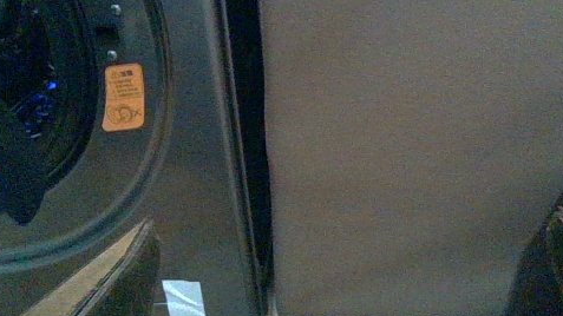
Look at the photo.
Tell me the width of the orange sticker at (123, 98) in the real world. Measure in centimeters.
approximately 3.5 cm
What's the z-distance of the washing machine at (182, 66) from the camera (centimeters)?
approximately 38.6 cm
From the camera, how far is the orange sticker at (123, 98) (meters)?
approximately 0.405 m
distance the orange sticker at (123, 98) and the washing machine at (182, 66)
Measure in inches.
approximately 2.6 in
